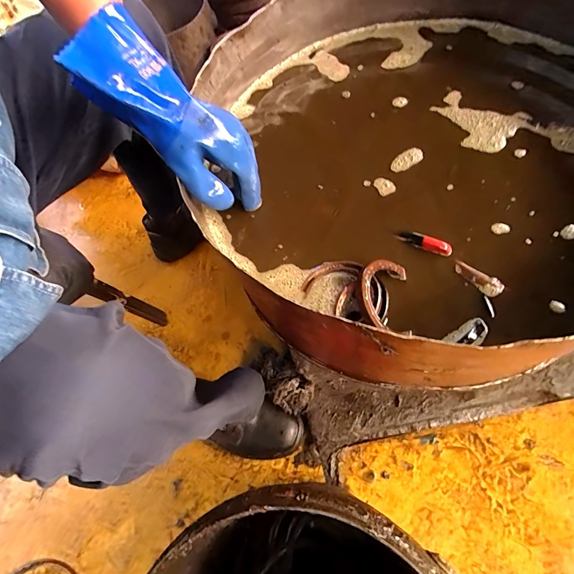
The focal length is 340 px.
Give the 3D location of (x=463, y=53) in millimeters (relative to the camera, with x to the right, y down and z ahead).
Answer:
(271, -358, 524)

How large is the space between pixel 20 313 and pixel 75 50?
10.03 inches

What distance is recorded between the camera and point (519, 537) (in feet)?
1.689

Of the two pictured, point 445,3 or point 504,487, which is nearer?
point 445,3

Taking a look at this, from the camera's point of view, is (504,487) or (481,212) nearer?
(481,212)

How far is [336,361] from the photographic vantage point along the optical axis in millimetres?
403

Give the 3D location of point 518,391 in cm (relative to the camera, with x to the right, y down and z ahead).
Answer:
(38.7, 17.5, 57.2)

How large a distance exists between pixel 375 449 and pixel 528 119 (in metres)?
0.528

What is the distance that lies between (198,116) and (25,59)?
0.251 metres

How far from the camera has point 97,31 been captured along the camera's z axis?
31.6 centimetres

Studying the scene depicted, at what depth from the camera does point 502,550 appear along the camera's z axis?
0.510 metres

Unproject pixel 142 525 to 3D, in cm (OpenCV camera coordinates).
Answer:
(-24.2, 39.8, 56.9)

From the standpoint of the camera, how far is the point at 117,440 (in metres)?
0.218

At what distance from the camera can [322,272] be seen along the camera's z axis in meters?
0.370

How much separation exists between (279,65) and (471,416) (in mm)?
648

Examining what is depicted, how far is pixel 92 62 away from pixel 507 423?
745mm

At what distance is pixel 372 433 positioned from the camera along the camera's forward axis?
56.6 centimetres

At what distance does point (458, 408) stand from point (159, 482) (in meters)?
0.527

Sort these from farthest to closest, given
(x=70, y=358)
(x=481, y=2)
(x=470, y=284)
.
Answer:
1. (x=481, y=2)
2. (x=470, y=284)
3. (x=70, y=358)

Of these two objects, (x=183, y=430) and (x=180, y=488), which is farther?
(x=180, y=488)

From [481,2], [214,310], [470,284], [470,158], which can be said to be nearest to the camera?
[470,284]

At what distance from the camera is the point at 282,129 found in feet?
1.588

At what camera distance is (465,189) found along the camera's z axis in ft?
1.288
